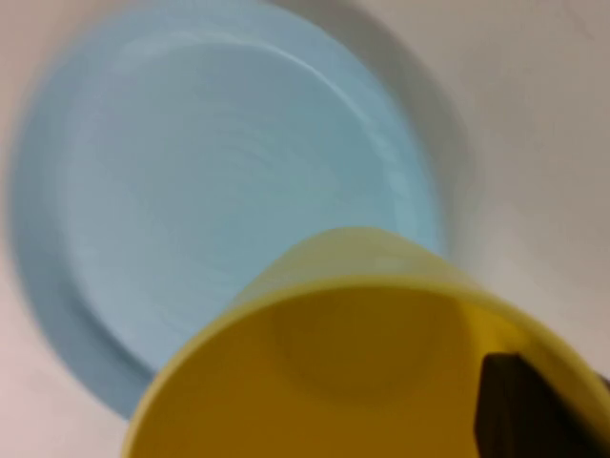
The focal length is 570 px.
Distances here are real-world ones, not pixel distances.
Let me check the distance from point column 227, row 129 to point column 286, row 50.
I get 43 mm.
Let me check the distance from point column 42, row 99 to point column 489, row 413.
I get 247 mm.
Let me check the distance from point column 180, row 324 to point column 499, row 34.
I get 194 mm.
